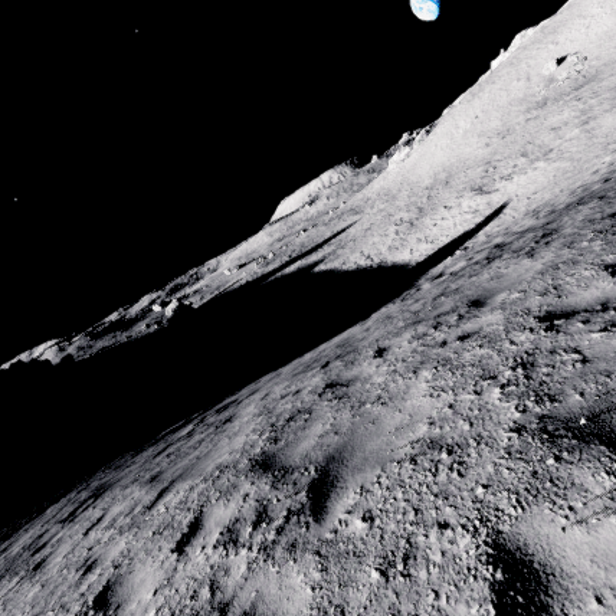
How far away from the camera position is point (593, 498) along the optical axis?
2461mm

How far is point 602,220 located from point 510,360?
4837 millimetres

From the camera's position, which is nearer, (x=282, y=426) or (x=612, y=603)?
(x=612, y=603)

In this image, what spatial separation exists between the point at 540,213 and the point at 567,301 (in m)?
14.7

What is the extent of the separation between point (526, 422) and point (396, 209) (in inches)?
2480

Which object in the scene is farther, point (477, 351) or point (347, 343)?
point (347, 343)

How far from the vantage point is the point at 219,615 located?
147 inches

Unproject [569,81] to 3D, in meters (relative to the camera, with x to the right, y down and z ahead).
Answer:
(31.48, -27.25, 51.39)

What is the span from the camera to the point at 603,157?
21967 mm

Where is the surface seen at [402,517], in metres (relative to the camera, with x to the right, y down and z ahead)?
(0.71, 1.54, 3.38)

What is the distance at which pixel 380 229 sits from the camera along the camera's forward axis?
56825mm

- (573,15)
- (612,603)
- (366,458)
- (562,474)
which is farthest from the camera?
(573,15)

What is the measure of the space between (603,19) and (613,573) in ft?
244

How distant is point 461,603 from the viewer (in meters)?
2.47

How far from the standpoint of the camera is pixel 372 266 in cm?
4473

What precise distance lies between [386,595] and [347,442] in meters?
2.35

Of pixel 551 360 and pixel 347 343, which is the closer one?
pixel 551 360

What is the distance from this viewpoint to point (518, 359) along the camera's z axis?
4465 millimetres

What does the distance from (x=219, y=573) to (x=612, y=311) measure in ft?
14.5

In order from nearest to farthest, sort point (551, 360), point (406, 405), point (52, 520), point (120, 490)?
point (551, 360), point (406, 405), point (120, 490), point (52, 520)

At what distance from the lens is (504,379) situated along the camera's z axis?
14.0 ft

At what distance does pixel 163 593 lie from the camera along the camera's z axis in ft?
15.2

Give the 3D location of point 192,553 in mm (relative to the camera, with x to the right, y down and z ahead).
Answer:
(-1162, 2534, 5010)
